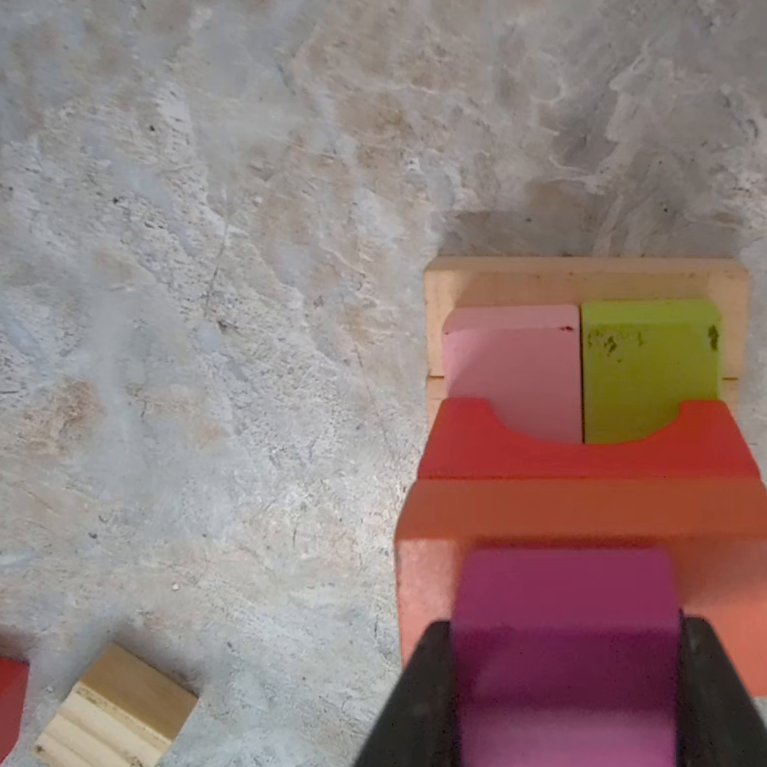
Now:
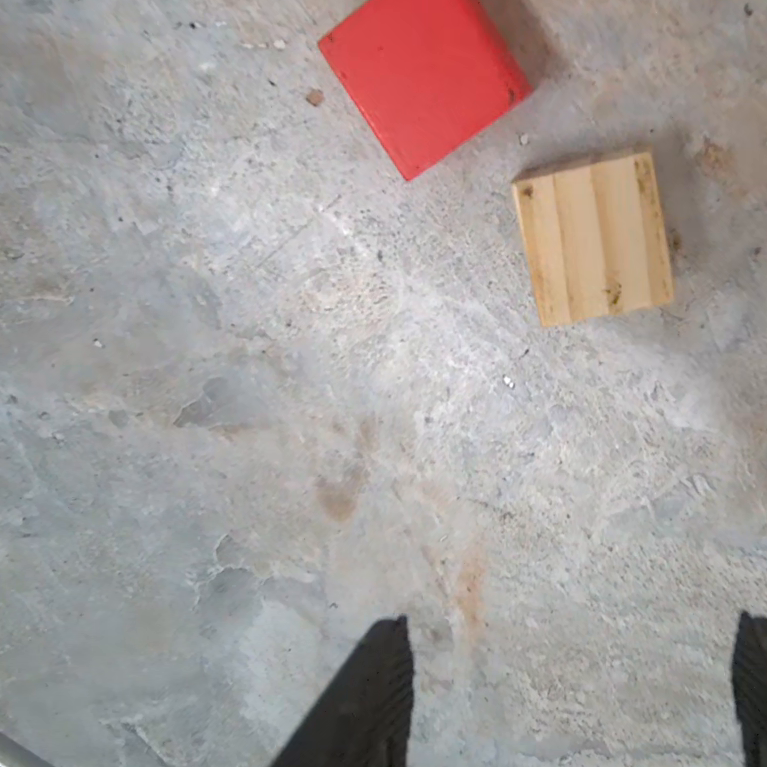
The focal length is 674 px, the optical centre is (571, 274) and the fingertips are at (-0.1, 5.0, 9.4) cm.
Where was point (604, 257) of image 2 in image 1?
[111, 749]
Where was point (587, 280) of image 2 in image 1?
out of view
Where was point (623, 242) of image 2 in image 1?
[114, 735]
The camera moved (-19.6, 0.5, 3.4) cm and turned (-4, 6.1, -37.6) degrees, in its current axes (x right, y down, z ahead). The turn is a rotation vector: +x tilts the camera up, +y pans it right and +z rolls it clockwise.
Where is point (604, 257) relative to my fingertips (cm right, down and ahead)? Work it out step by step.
In image 1: (111, 749)
Lens distortion: small
With the camera's turn undone = (111, 749) rotated by (4, -6.1, 37.6) degrees = (-185, 307)
Disparity in x = -185 - 604 = -789 px
Pixels from centre = -185 - 571 = -756 px
Depth = (focal length * move right - pixels from centre * move ahead) / disparity = (674 * (-19.6) - (-756) * 3.4) / (-789) = (-13210.4 - (-2570.4)) / (-789) = -10640 / (-789) = 13.5 cm
Right of the camera = (x - centre x) * depth / focal length = (604 - 571) * 13.5 / 674 = 0.7 cm
Down from the camera = (y - centre y) * depth / focal length = (257 - 274) * 13.5 / 674 = -0.3 cm
Offset = (right, down, depth) - fingertips = (0.7, -0.3, 13.5) - (-0.1, 5.0, 9.4) = (0.8, -5.3, 4.1) cm
Is that point where the fingertips would close? no
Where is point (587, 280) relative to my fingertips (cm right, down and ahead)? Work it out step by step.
In image 1: out of view, so can't triangulate
Estimated depth ~ 14.1 cm
Right of the camera = (x - centre x) * depth / focal length = (587 - 571) * 14.1 / 674 = 0.3 cm
Down from the camera = (y - centre y) * depth / focal length = (280 - 274) * 14.1 / 674 = 0.1 cm
Offset = (right, down, depth) - fingertips = (0.3, 0.1, 14.1) - (-0.1, 5.0, 9.4) = (0.4, -4.9, 4.7) cm
Is that point where the fingertips would close? no
